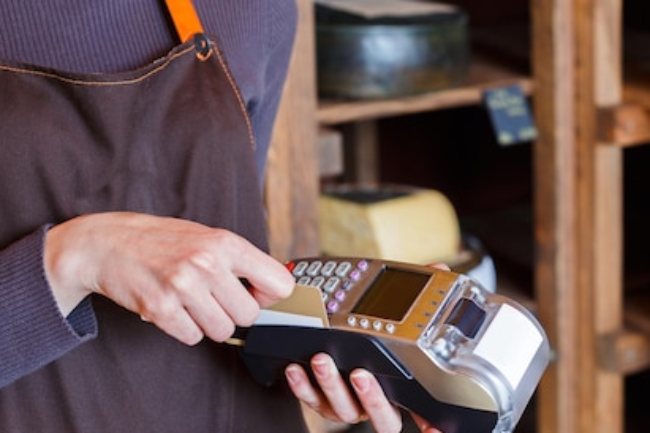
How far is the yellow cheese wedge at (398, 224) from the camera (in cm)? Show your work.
Edges: (318, 215), (460, 230)
True size: about 22.4 cm
Apparent size = sqrt((460 - 318)^2 + (230 - 215)^2) = 143 px
Focal length: about 1400 px
Depth = focal length * true size / apparent size = 1400 * 22.4 / 143 = 219.3 cm
